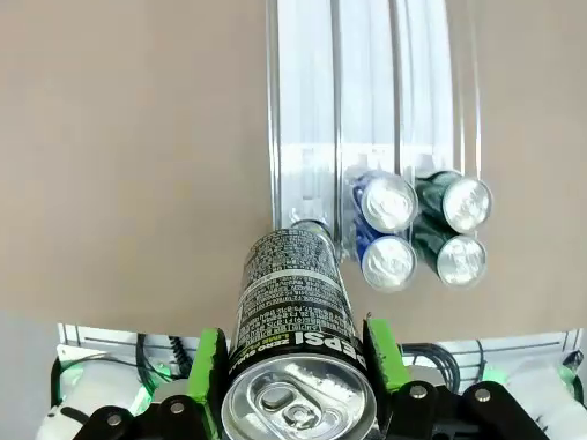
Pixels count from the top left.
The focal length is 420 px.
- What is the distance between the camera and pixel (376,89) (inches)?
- I'd say 19.1 inches.
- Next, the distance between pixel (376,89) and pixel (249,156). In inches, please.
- I get 6.9 inches.
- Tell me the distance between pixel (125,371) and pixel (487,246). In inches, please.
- They're about 25.4 inches apart.
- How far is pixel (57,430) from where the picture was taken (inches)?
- Estimated at 19.7 inches.
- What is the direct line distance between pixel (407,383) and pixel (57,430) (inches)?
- Just about 24.2 inches.
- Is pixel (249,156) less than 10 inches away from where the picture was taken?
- no
